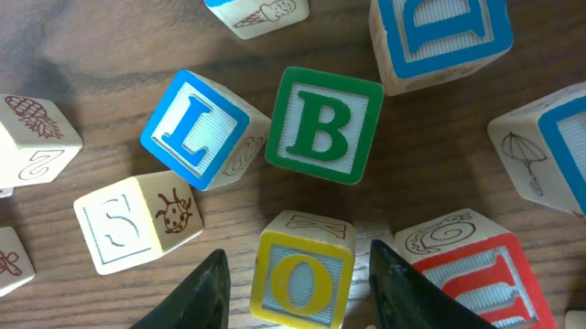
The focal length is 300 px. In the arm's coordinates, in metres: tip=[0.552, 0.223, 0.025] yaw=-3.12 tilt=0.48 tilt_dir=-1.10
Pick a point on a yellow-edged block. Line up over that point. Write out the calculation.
Yellow-edged block: pixel (304, 269)
Spot straight below the gripper: (289, 271)
Offset right in the picture ~ 0.005 m
Offset up in the picture ~ 0.003 m
Picture right, in the arm's axes = (cos(yaw), sin(yaw)) = (cos(-3.12), sin(-3.12)) = (-1.000, -0.022)
Picture up, in the arm's axes = (-sin(yaw), cos(yaw)) = (0.022, -1.000)
Move = offset right * picture right + offset up * picture up = 0.005 * (-1.000, -0.022) + 0.003 * (0.022, -1.000) = (-0.005, -0.003) m
New position = tip + move = (0.552, 0.223) + (-0.005, -0.003) = (0.547, 0.220) m
Distance to move = sqrt((-0.005)**2 + (-0.003)**2) = 0.006 m
Lined up already (within 0.02 m)? 0.006 < 0.02, so yes
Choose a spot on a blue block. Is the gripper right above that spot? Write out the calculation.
Blue block: pixel (196, 119)
Spot straight below the gripper: (289, 271)
Offset right in the picture ~ -0.030 m
Offset up in the picture ~ 0.049 m
Picture right, in the arm's axes = (cos(yaw), sin(yaw)) = (cos(-3.12), sin(-3.12)) = (-1.000, -0.022)
Picture up, in the arm's axes = (-sin(yaw), cos(yaw)) = (0.022, -1.000)
Move = offset right * picture right + offset up * picture up = -0.030 * (-1.000, -0.022) + 0.049 * (0.022, -1.000) = (0.031, -0.048) m
New position = tip + move = (0.552, 0.223) + (0.031, -0.048) = (0.583, 0.175) m
Distance to move = sqrt(0.031**2 + (-0.048)**2) = 0.057 m
Lined up (within 0.02 m)? 0.057 >= 0.02, so no
